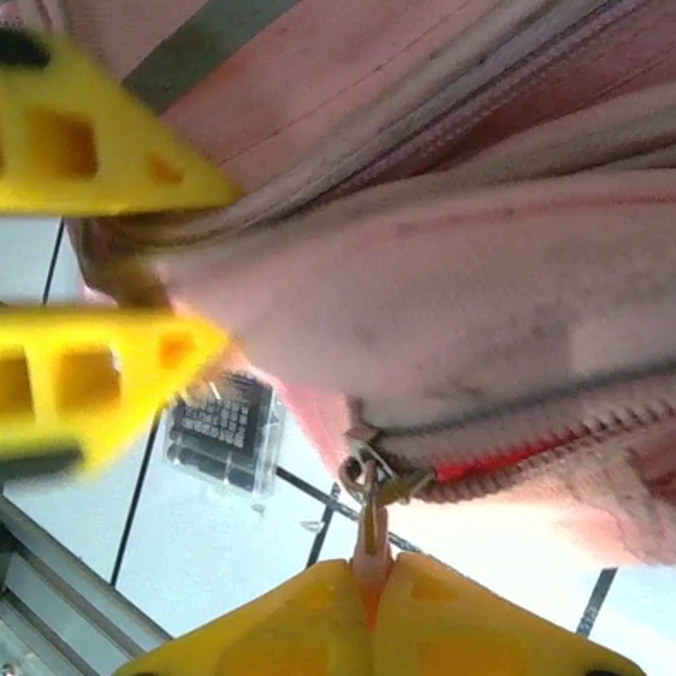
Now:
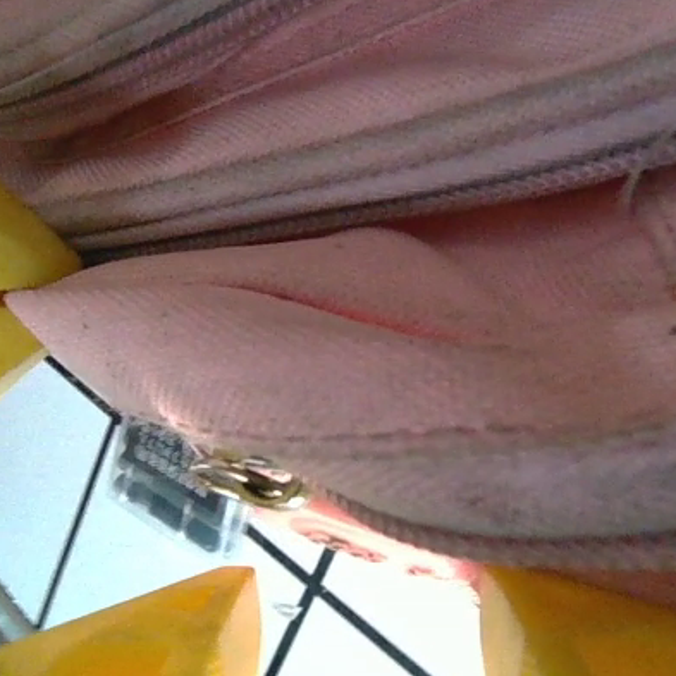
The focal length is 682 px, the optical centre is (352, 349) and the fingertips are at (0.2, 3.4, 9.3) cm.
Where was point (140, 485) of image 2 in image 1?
[188, 450]
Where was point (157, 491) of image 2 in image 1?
[203, 451]
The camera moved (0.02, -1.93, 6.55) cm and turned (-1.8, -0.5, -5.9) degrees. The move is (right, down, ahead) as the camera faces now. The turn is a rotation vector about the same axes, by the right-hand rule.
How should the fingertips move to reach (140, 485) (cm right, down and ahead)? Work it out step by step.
In image 1: (188, 450)
Lens distortion: small
With the camera's turn undone = (188, 450) rotated by (1.8, 0.5, 5.9) degrees = (187, 411)
Shift in y = 411 - 485 = -74 px
Pixels from centre = 411 - 349 = 62 px
Depth = (focal length * move down - pixels from centre * move ahead) / shift = (682 * (-1.93) - 62 * 6.55) / (-74) = (-1316.26 - 406.1) / (-74) = -1722.36 / (-74) = 23.3 cm
Right of the camera = (x - centre x) * depth / focal length = (140 - 352) * 23.3 / 682 = -7.2 cm
Down from the camera = (y - centre y) * depth / focal length = (485 - 349) * 23.3 / 682 = 4.6 cm
Offset = (right, down, depth) - fingertips = (-7.2, 4.6, 23.3) - (0.2, 3.4, 9.3) = (-7.4, 1.2, 14.0) cm
Would closing now pinch that exact spot? no
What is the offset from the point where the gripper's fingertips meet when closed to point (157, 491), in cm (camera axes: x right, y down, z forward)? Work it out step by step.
In image 1: (203, 451)
Lens distortion: small
With the camera's turn undone = (203, 451) rotated by (1.8, 0.5, 5.9) degrees = (201, 414)
Shift in y = 414 - 491 = -77 px
Pixels from centre = 414 - 349 = 65 px
Depth = (focal length * move down - pixels from centre * move ahead) / shift = (682 * (-1.93) - 65 * 6.55) / (-77) = (-1316.26 - 425.75) / (-77) = -1742.01 / (-77) = 22.6 cm
Right of the camera = (x - centre x) * depth / focal length = (157 - 352) * 22.6 / 682 = -6.5 cm
Down from the camera = (y - centre y) * depth / focal length = (491 - 349) * 22.6 / 682 = 4.7 cm
Offset = (right, down, depth) - fingertips = (-6.5, 4.7, 22.6) - (0.2, 3.4, 9.3) = (-6.7, 1.3, 13.3) cm
Would closing now pinch that exact spot? no
